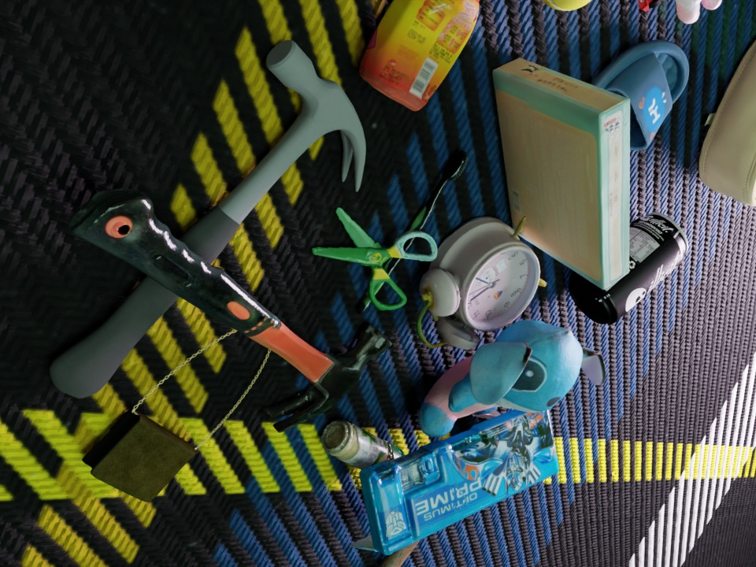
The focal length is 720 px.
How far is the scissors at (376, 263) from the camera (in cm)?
67.4
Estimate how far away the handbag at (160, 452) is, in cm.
62.7
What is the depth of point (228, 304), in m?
0.570
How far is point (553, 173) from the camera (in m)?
0.677
